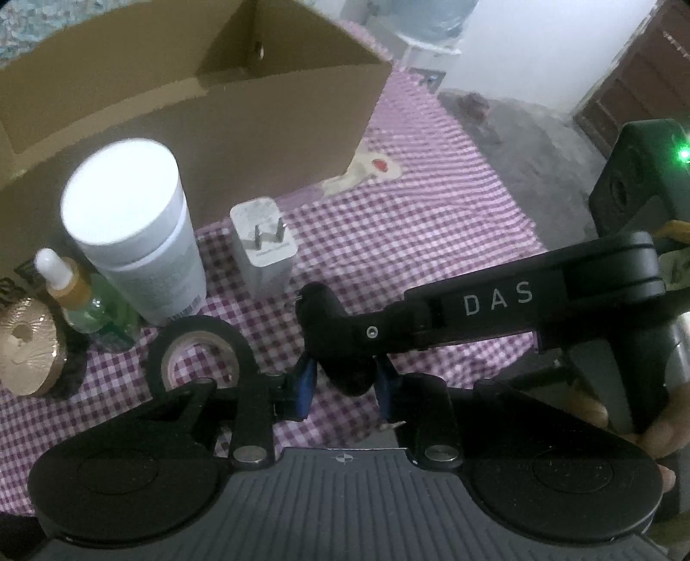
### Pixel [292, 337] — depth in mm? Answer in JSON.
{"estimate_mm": 188}

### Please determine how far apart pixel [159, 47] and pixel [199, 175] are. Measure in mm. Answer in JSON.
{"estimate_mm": 201}

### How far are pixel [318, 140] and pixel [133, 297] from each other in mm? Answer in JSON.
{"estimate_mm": 145}

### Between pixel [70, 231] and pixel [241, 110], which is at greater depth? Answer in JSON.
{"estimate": "pixel [241, 110]"}

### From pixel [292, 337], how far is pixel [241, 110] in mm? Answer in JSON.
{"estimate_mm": 128}

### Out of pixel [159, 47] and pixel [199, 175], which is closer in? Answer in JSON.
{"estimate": "pixel [199, 175]"}

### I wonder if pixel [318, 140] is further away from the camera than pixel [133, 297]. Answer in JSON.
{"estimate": true}

